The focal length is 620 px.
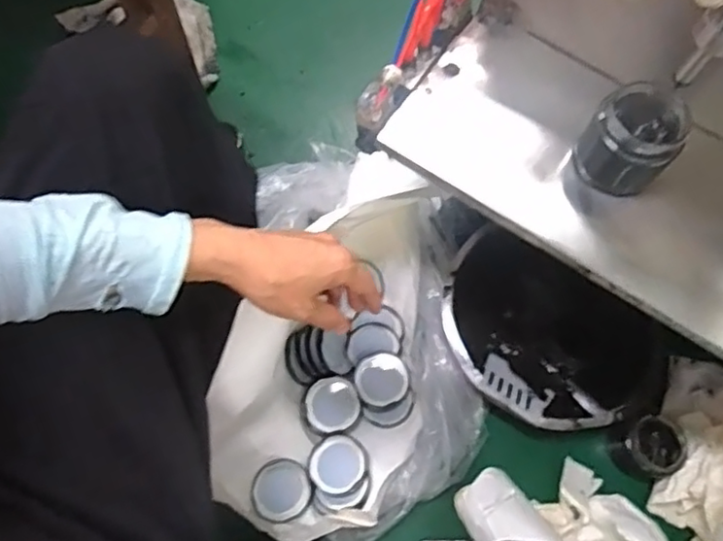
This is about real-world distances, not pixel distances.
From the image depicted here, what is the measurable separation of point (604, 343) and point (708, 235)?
238 mm

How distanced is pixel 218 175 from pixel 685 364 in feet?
1.967

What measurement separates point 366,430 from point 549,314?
0.265 m

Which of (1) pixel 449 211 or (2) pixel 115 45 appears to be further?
(1) pixel 449 211

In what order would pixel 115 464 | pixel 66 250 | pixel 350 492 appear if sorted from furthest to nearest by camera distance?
pixel 350 492 > pixel 115 464 > pixel 66 250

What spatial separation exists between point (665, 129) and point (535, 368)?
36.7cm

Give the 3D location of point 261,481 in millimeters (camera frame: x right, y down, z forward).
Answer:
(-106, 225, 665)

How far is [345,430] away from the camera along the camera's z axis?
2.324ft

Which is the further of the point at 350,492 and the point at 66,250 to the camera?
the point at 350,492

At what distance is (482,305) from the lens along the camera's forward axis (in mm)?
772

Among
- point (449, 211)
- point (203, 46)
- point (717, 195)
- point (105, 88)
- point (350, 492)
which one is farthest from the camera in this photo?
point (203, 46)

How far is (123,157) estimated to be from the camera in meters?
0.404

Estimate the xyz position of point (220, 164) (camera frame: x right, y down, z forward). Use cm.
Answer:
(-9.8, -7.3, 42.8)

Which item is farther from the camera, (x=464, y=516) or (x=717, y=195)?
(x=464, y=516)

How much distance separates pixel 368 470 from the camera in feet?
2.262

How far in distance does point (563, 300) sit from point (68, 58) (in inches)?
23.34

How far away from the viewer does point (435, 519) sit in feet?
2.278

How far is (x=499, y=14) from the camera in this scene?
0.557 metres

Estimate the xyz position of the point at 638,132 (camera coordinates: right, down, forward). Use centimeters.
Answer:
(20.5, -10.2, 45.9)

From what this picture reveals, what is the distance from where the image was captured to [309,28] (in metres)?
0.949

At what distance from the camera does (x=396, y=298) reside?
0.768m

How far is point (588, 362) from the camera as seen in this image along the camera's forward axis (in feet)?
2.455

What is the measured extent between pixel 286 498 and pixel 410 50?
474 millimetres
